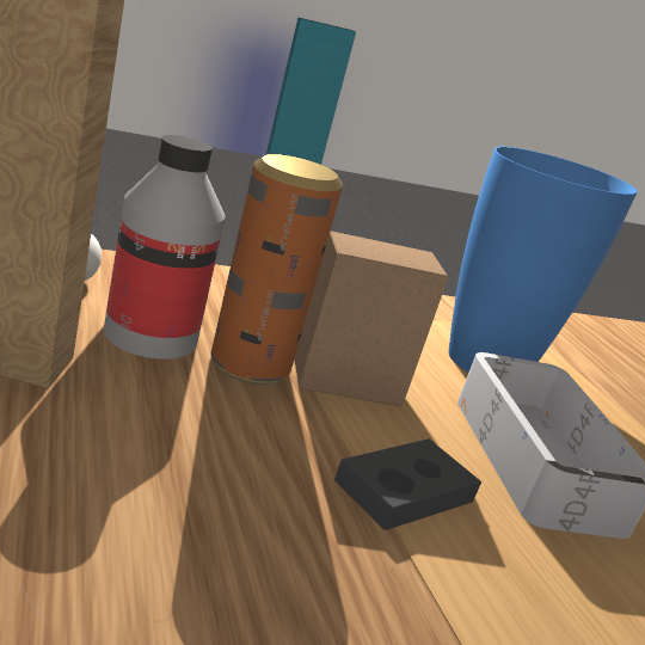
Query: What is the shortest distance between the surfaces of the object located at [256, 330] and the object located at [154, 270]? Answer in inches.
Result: 0.4
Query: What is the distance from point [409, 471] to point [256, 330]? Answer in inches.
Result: 4.8
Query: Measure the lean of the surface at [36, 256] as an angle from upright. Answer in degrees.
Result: 0
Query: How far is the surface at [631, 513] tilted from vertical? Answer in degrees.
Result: 1
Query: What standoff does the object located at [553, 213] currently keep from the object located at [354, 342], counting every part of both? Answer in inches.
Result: 2.2
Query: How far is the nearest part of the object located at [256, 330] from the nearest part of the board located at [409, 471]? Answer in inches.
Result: 3.5
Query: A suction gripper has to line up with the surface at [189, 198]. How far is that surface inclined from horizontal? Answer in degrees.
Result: 55
